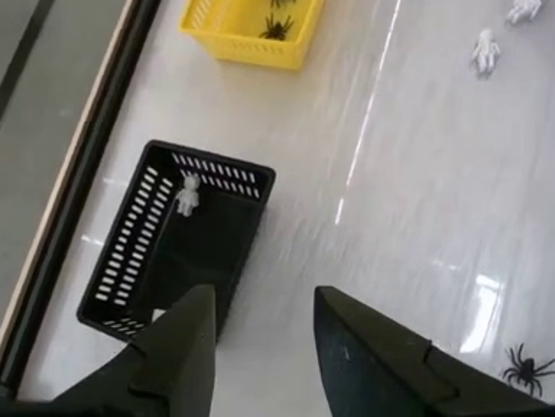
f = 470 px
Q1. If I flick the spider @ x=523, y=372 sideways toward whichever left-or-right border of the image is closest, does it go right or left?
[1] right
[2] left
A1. [1] right

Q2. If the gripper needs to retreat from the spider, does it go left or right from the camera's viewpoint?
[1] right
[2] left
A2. [2] left

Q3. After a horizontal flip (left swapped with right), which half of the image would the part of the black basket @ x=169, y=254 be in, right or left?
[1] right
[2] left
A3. [1] right

